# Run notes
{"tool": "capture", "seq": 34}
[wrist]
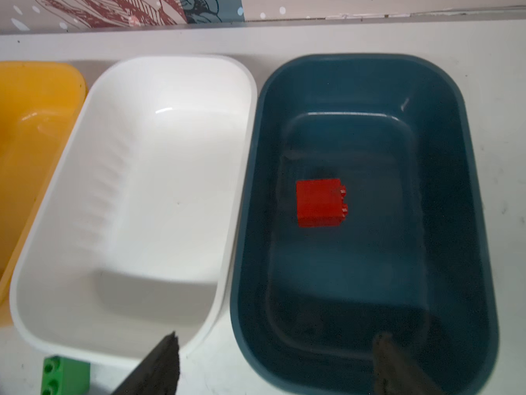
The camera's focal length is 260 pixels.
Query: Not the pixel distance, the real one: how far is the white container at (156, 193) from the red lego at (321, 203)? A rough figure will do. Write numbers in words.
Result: One hundred seventy-two millimetres.
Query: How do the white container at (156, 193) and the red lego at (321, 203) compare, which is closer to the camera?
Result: The red lego.
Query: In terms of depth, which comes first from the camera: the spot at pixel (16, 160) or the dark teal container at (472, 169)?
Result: The dark teal container at (472, 169).
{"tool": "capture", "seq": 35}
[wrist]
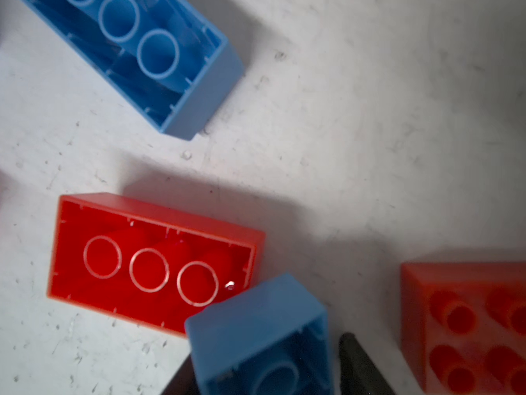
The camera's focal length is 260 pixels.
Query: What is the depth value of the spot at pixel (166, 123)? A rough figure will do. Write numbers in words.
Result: Seventy-eight millimetres.
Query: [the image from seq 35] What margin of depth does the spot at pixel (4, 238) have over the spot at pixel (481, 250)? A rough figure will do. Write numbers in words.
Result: Thirty-two millimetres.
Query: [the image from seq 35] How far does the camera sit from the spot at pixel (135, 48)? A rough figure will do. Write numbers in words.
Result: Eighty-four millimetres.
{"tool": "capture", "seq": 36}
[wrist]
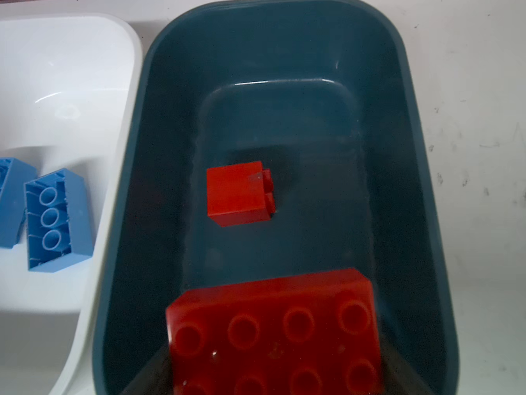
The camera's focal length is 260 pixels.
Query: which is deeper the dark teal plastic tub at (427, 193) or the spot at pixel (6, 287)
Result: The spot at pixel (6, 287).
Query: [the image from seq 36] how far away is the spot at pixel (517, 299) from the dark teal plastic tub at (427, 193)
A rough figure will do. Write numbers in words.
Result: One hundred fourteen millimetres.
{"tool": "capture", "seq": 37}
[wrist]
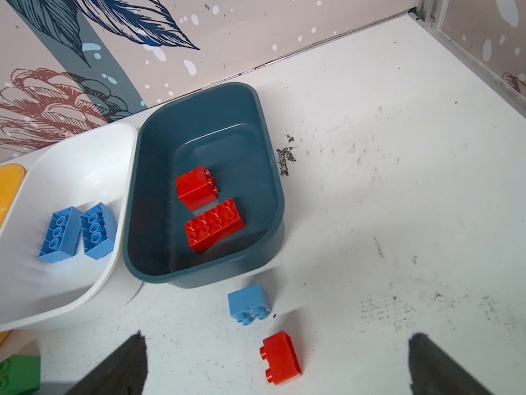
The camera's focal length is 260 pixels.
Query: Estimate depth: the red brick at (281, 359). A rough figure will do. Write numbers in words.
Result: Two hundred nine millimetres.
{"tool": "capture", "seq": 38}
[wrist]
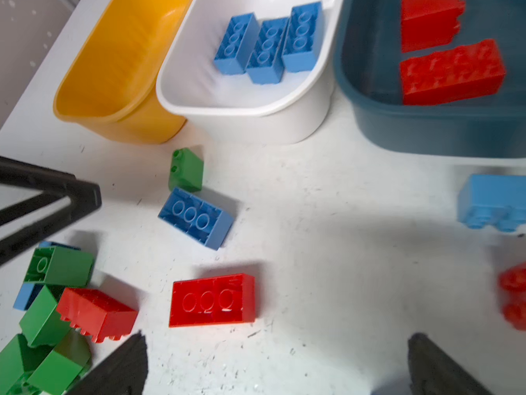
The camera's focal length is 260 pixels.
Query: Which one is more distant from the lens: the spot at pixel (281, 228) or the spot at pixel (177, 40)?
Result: The spot at pixel (177, 40).
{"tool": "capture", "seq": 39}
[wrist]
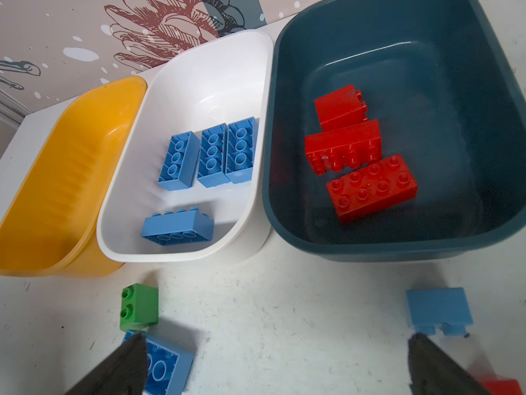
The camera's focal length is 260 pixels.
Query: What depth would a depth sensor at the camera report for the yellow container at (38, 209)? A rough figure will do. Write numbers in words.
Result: Three hundred fifty-three millimetres.
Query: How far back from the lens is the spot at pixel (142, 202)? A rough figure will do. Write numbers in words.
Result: Two hundred ninety-four millimetres.
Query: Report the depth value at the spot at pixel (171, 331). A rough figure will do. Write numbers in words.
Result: Two hundred fifty millimetres.
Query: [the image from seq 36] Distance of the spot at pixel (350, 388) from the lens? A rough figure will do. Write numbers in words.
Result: Sixty-eight millimetres.
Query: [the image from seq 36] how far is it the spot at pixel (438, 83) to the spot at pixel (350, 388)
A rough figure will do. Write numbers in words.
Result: Two hundred forty millimetres.
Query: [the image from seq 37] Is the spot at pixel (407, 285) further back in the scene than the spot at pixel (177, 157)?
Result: Nope.
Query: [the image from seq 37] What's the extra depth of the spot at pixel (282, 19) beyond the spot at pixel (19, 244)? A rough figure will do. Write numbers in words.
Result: One hundred thirty-six millimetres.
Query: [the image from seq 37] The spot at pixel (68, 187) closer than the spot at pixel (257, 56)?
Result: Yep.
